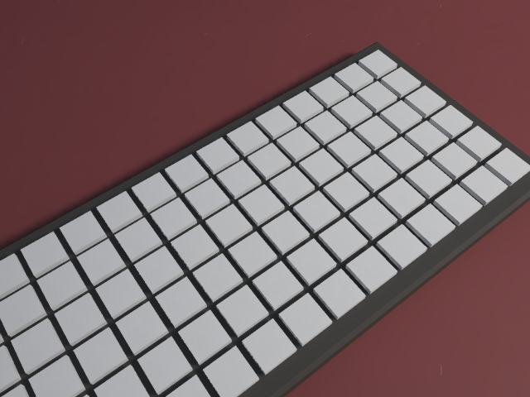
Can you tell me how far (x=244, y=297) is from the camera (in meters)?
0.21

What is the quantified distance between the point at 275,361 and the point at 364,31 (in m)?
0.23

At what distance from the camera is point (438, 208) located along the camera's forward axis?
0.24m

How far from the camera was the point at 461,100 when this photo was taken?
0.967 ft

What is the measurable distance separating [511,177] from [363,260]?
0.09 metres

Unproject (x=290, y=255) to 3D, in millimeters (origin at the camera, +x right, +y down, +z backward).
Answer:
(11, 26, -221)

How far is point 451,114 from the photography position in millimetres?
266

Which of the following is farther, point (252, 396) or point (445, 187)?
point (445, 187)

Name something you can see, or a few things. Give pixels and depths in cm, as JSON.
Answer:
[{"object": "keyboard", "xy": [257, 243], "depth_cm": 22.4}]

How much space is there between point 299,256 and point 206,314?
4.8 cm

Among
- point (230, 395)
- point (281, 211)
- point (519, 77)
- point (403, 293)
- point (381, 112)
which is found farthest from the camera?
point (519, 77)

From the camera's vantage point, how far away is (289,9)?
0.34 meters

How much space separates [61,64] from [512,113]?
28.1 centimetres

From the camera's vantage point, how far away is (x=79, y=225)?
0.755 feet

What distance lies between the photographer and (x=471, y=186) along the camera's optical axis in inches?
9.46

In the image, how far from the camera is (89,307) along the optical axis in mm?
208

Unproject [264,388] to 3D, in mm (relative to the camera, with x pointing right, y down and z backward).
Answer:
(0, 75, -192)

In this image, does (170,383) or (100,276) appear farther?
(100,276)
